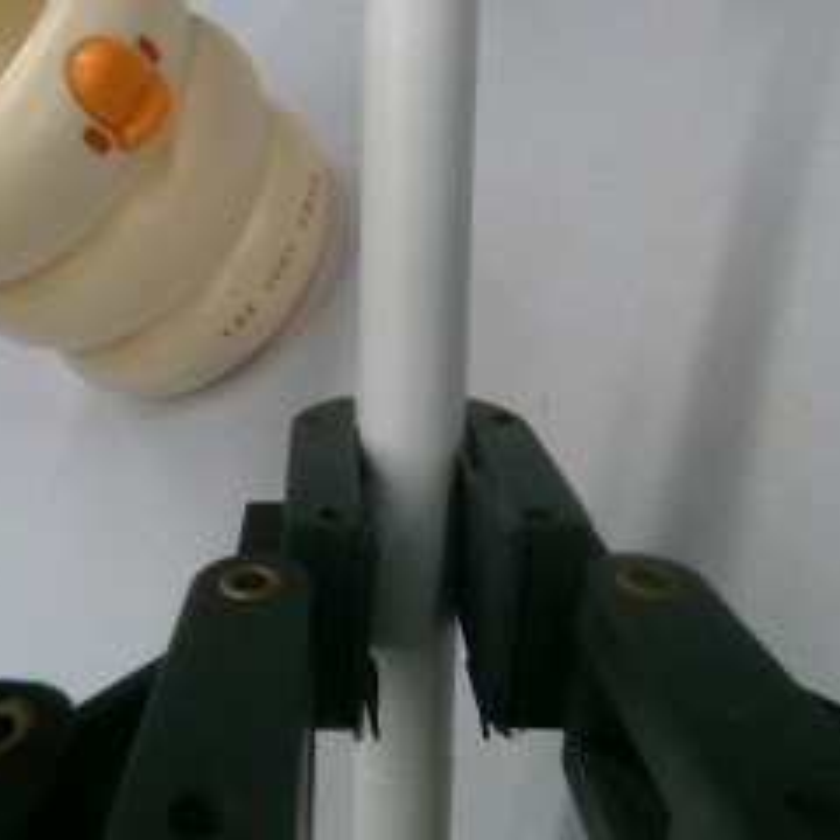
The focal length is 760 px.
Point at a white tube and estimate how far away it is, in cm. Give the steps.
Position in the image: (418, 705)
Edge pixels: (361, 418), (462, 420)
Size in pixels = sqrt((462 - 361)^2 + (420 - 418)^2) = 101 px
Actual size ≈ 1.2 cm
Distance = focal length * actual size / size in pixels = 760 * 1.2 / 101 = 9.0 cm
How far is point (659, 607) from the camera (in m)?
0.07
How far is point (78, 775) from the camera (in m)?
0.06
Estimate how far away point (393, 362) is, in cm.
8.7
